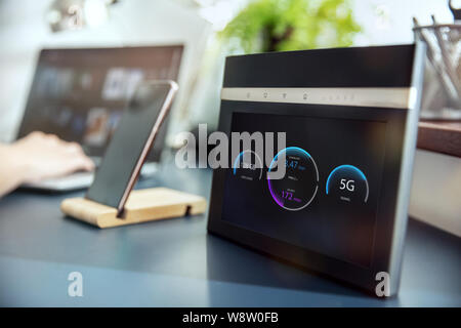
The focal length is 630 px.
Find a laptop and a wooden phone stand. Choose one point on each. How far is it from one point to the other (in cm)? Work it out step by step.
Laptop: pixel (91, 98), depth: about 90.8 cm
Wooden phone stand: pixel (136, 207), depth: about 60.2 cm
Gap across the image: about 17.4 cm
Depth gap = 90.8 - 60.2 = 30.6 cm
Total distance = sqrt(gap across the image^2 + depth gap^2) = sqrt(17.4^2 + 30.6^2) = 35.2 cm
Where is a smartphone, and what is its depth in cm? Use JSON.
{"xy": [131, 144], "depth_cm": 61.1}
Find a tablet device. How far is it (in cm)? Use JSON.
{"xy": [323, 157], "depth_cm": 49.4}
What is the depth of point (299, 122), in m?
0.509
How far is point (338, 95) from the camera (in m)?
0.483
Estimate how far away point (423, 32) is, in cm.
64.8
